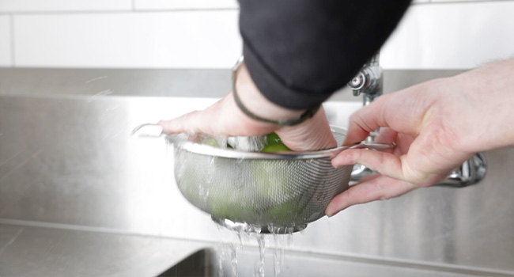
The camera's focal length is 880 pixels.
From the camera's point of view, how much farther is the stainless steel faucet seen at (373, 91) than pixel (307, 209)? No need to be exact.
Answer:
19 cm
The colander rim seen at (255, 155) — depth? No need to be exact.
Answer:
92 cm
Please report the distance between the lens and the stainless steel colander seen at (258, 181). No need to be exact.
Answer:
96 cm
